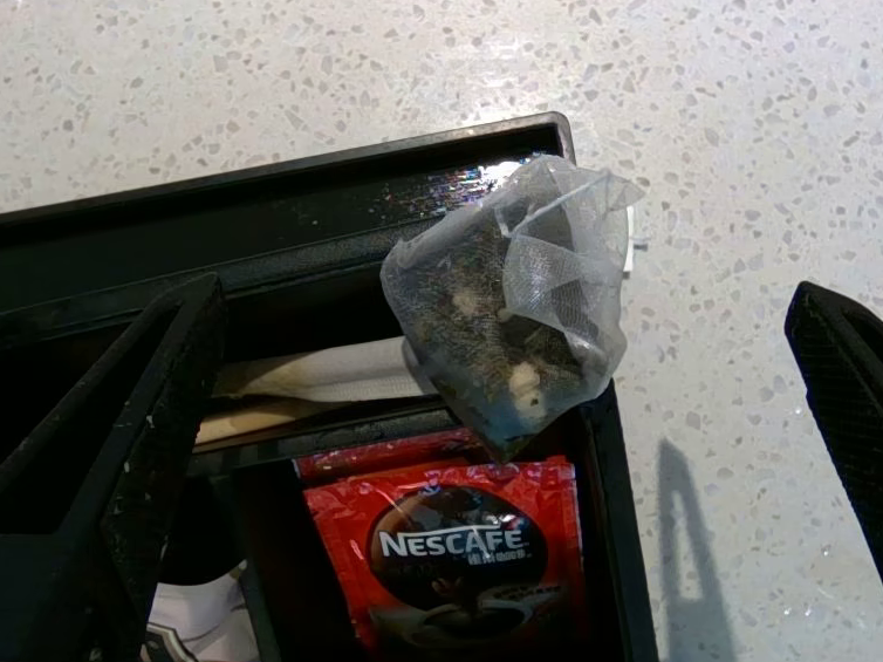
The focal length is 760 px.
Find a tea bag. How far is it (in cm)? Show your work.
Position in the image: (515, 304)
Opposite edges: (477, 201), (599, 395)
Size in the image = √((599 - 477)² + (395 - 201)²) = 229 px
True size ≈ 3.9 cm
Distance from the camera = focal length · true size / size in the image = 760 · 3.9 / 229 = 12.9 cm
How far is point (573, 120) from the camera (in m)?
0.23
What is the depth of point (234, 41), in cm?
24.3
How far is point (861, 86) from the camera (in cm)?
22.4
